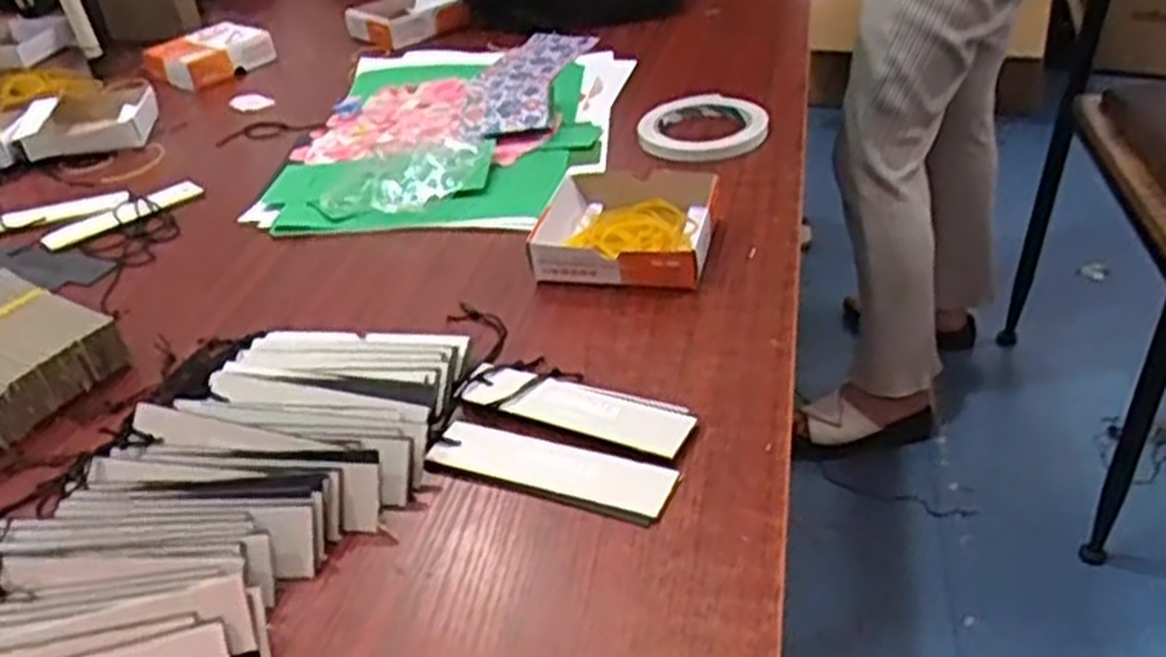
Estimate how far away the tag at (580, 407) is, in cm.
51.2
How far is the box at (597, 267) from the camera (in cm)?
66.8
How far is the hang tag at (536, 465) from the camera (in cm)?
48.0
